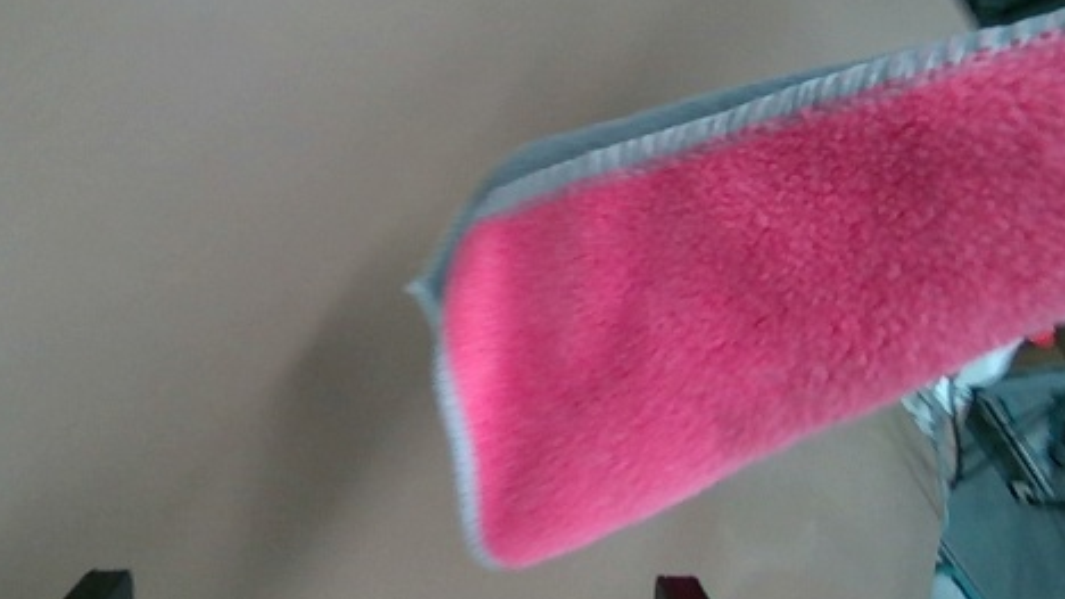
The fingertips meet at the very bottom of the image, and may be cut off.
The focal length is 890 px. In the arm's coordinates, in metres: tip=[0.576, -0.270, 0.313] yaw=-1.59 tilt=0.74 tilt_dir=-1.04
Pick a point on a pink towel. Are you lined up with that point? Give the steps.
Pink towel: pixel (788, 272)
Spot straight below the gripper: (14, 547)
Gap right in the image ~ 0.174 m
Gap up in the image ~ 0.091 m
Image right, in the arm's axes = (cos(yaw), sin(yaw)) = (cos(-1.59), sin(-1.59)) = (-0.019, -1.000)
Image up, in the arm's axes = (-sin(yaw), cos(yaw)) = (1.000, -0.019)
Move = gap right * image right + gap up * image up = 0.174 * (-0.019, -1.000) + 0.091 * (1.000, -0.019) = (0.088, -0.176) m
Target = tip + move = (0.576, -0.270) + (0.088, -0.176) = (0.664, -0.446) m
Length of the move = sqrt(0.088**2 + (-0.176)**2) = 0.197 m
Lined up (within 0.02 m)? 0.197 >= 0.02, so no
